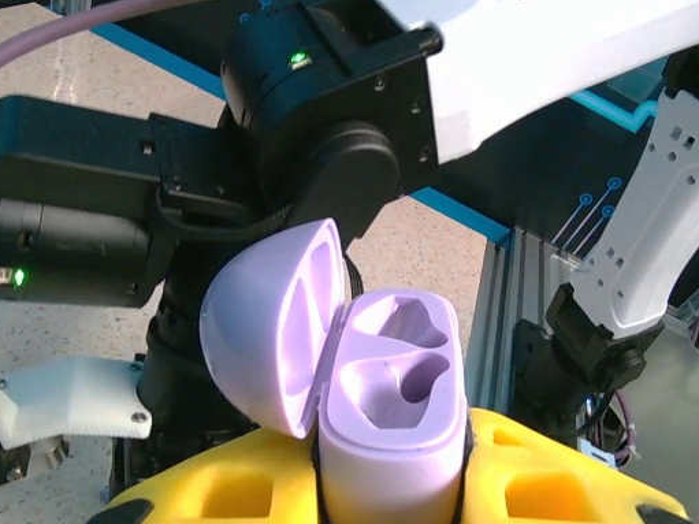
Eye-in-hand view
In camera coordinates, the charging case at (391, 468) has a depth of seven centimetres.
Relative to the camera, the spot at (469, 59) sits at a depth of seventeen centimetres.
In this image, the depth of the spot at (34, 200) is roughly seventeen centimetres.
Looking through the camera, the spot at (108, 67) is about sixty-nine centimetres away.
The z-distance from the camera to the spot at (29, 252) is seventeen centimetres.
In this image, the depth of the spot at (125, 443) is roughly twenty-four centimetres.
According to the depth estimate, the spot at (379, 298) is ten centimetres from the camera.
